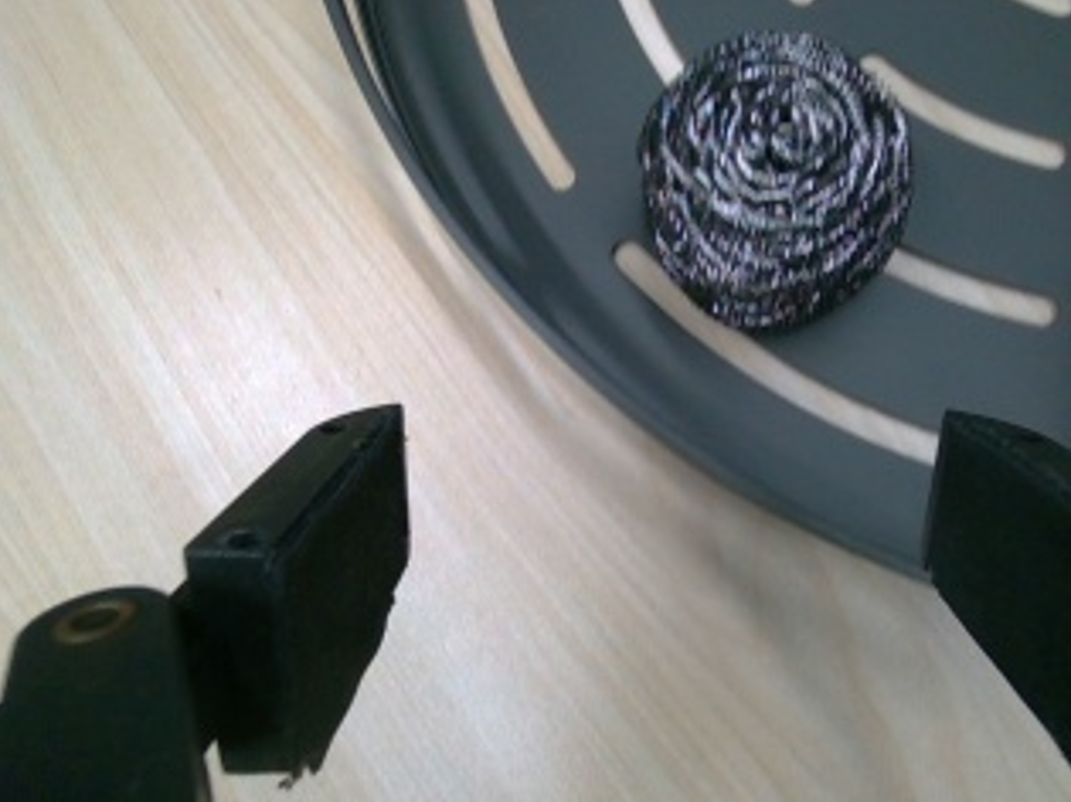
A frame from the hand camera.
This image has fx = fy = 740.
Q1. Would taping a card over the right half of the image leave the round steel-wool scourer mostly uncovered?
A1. No

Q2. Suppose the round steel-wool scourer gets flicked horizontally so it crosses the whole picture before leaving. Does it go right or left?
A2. Left

